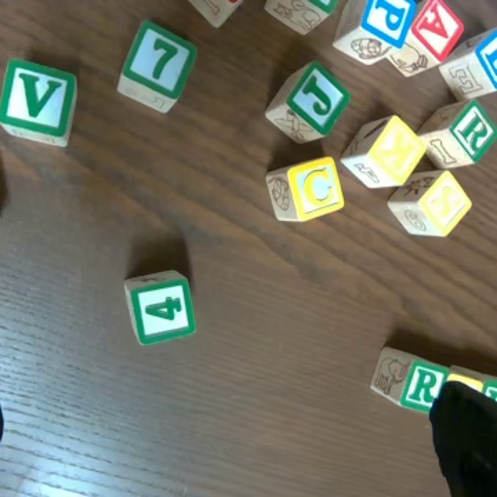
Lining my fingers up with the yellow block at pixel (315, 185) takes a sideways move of 6 centimetres to the right.
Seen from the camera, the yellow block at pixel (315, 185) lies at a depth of 25 centimetres.
